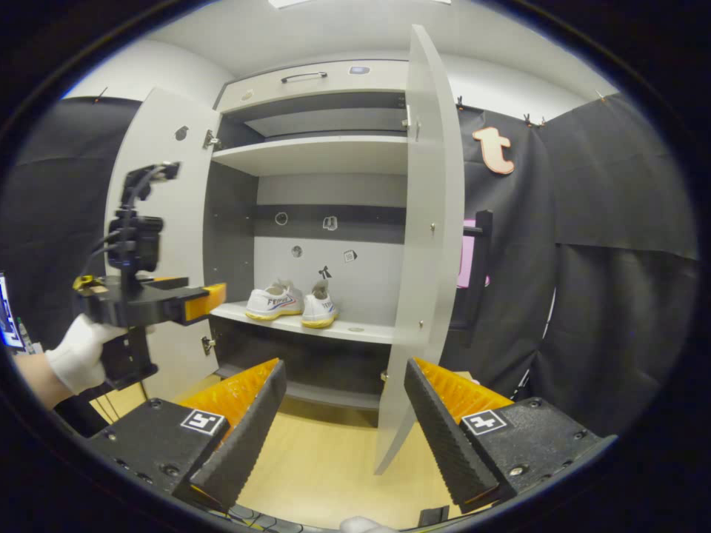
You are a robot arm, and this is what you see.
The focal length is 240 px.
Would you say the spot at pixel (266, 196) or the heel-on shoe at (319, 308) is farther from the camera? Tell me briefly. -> That would be the spot at pixel (266, 196).
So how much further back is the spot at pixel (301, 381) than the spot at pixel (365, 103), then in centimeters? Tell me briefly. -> 18.9 cm more distance.
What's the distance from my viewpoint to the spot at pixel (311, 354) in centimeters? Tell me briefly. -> About 76.1 cm from the camera.
